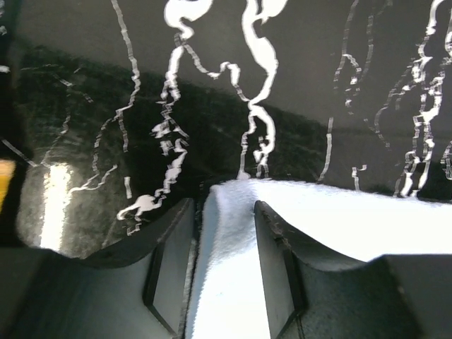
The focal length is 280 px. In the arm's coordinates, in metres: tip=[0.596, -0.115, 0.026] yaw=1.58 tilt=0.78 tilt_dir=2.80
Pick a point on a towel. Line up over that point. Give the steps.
Towel: pixel (366, 226)
Going straight down, the gripper lands at: (221, 206)
Gap right in the picture ≈ 0.102 m
Gap up in the picture ≈ -0.021 m
Picture right, in the arm's axes = (cos(yaw), sin(yaw)) = (cos(1.58), sin(1.58)) = (-0.009, 1.000)
Picture up, in the arm's axes = (-sin(yaw), cos(yaw)) = (-1.000, -0.009)
Move = gap right · picture right + gap up · picture up = 0.102 · (-0.009, 1.000) + (-0.021) · (-1.000, -0.009) = (0.020, 0.102) m
New position = tip + move = (0.596, -0.115) + (0.020, 0.102) = (0.616, -0.013) m
Distance to move = √(0.020² + 0.102²) = 0.104 m
Lined up to begin with (within 0.02 m)? 0.104 ≥ 0.02, so no
